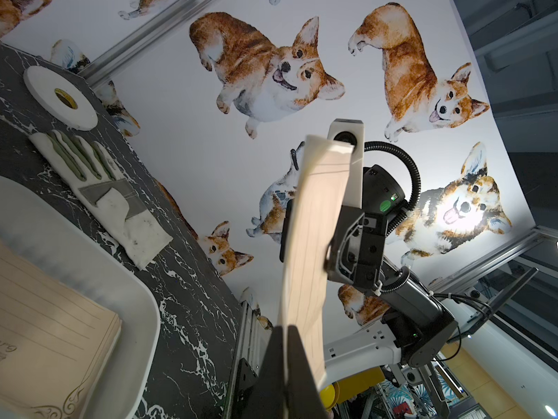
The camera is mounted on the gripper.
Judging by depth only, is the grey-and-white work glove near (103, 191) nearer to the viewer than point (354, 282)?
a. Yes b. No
b. No
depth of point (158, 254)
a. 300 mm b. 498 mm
b. 498 mm
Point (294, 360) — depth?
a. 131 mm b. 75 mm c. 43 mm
b. 75 mm
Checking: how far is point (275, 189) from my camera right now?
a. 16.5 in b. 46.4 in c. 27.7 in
c. 27.7 in
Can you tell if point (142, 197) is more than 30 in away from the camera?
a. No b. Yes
a. No
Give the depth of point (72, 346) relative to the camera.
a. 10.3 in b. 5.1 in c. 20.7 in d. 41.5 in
a. 10.3 in
